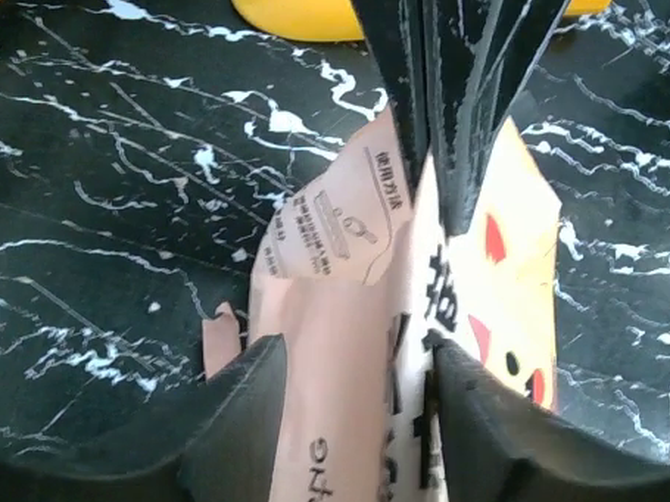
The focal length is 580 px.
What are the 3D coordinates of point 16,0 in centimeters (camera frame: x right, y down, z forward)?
(-16.9, -13.3, 31.8)

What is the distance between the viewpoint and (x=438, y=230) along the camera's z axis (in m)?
0.142

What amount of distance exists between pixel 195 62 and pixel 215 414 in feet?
0.894

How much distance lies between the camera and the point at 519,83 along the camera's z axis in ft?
0.511

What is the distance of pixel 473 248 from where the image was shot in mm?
172

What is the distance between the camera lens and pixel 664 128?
0.367 metres

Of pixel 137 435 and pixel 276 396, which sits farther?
pixel 276 396

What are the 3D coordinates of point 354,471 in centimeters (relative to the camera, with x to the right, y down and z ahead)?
(0.5, 6.2, 15.9)

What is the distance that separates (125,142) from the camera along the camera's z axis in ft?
1.002

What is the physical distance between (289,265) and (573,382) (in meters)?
0.190

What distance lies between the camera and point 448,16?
11.8 centimetres

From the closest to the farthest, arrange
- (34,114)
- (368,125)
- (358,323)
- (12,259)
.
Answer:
(358,323) < (368,125) < (12,259) < (34,114)

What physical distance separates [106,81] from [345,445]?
243 mm

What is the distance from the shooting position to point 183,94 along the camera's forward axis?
1.044ft

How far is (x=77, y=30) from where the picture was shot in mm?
319

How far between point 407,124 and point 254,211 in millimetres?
177

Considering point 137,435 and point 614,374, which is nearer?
point 137,435

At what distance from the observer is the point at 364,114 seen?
1.094ft

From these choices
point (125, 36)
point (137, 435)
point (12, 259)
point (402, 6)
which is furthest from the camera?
point (125, 36)

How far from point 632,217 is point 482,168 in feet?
0.770

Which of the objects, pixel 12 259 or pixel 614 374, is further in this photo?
pixel 614 374

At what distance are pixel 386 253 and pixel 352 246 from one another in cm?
1.5

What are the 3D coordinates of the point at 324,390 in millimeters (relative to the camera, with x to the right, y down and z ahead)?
(-3, 43, 175)
